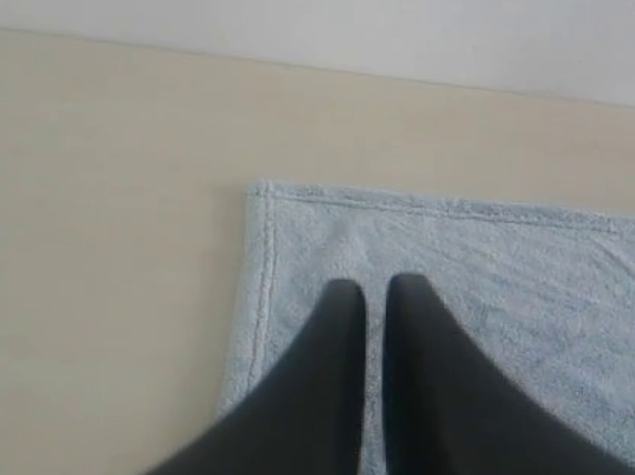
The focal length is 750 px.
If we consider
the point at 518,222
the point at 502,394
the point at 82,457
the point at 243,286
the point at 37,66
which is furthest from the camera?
the point at 37,66

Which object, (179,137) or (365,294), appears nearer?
(365,294)

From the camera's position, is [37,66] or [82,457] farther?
[37,66]

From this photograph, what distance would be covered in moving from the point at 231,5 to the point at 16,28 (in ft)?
0.75

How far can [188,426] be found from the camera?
1.511 feet

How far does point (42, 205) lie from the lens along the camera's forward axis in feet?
1.95

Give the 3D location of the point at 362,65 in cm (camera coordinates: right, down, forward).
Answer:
(4.6, -18.1, 78.1)

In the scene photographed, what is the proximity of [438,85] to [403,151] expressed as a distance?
0.14 meters

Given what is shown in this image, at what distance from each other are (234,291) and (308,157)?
17.4 cm

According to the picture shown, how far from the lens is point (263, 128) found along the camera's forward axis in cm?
69.7

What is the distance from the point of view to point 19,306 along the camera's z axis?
1.706 ft

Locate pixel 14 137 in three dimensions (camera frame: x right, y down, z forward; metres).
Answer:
(-0.254, -0.085, 0.658)

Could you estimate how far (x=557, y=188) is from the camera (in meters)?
0.66

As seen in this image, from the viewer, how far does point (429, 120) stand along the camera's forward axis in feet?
2.40

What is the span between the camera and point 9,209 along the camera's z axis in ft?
1.94

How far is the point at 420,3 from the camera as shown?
2.376 feet

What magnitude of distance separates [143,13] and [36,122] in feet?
0.55
